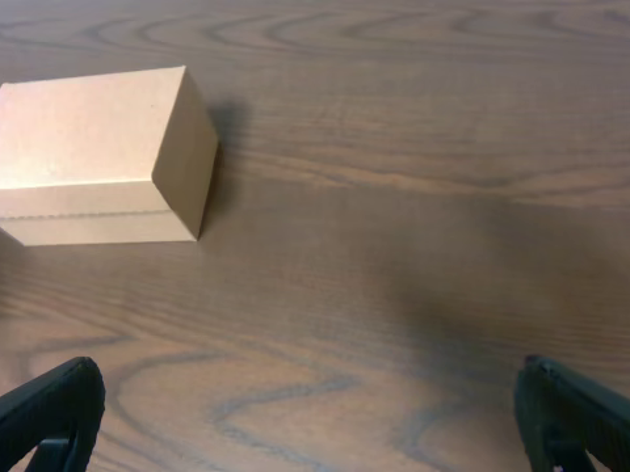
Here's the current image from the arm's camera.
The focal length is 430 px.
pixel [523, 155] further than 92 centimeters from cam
No.
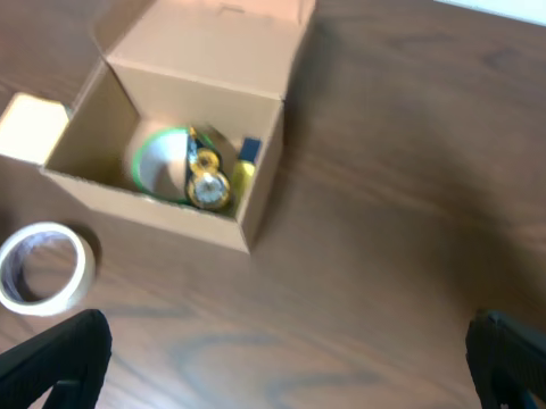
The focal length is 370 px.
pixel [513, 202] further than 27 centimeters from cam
Yes.
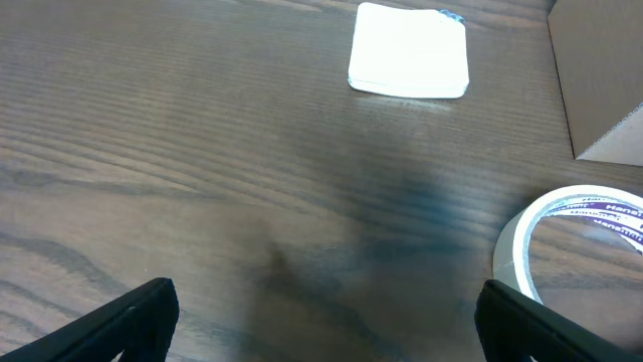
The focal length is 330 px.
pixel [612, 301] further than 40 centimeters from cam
No.
